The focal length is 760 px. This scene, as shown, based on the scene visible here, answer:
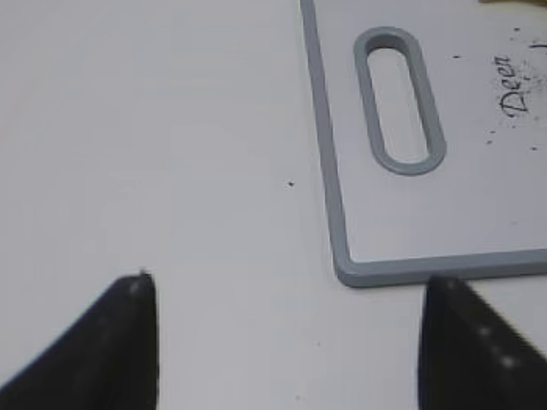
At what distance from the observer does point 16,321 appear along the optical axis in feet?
1.236

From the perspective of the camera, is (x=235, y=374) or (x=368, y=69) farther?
(x=368, y=69)

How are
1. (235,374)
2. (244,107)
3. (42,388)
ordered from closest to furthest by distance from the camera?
1. (42,388)
2. (235,374)
3. (244,107)

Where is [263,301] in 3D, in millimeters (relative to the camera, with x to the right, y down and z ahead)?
(-5, 46, 375)

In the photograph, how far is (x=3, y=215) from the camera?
41.1cm

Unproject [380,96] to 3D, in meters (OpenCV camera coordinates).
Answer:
(0.062, -0.063, 0.438)

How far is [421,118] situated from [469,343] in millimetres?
339

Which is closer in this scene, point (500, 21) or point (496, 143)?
point (496, 143)

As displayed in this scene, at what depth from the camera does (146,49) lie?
18.68 inches

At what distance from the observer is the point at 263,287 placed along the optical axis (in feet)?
1.245

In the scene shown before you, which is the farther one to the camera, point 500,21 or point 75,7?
point 75,7

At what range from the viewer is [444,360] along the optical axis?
108 millimetres

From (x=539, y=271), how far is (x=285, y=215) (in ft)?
0.418

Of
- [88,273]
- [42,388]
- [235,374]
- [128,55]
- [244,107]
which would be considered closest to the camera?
[42,388]

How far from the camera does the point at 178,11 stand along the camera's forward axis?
49.2 centimetres

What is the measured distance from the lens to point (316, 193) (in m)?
0.407

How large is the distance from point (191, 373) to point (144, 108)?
16.4 centimetres

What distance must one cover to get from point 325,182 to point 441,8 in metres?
0.150

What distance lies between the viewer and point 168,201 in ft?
1.346

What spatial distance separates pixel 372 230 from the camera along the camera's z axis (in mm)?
386

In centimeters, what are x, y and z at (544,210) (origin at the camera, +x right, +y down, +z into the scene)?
(13.5, 0.2, 38.6)

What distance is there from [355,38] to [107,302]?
381 mm

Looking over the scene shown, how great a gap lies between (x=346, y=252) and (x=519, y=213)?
0.089m
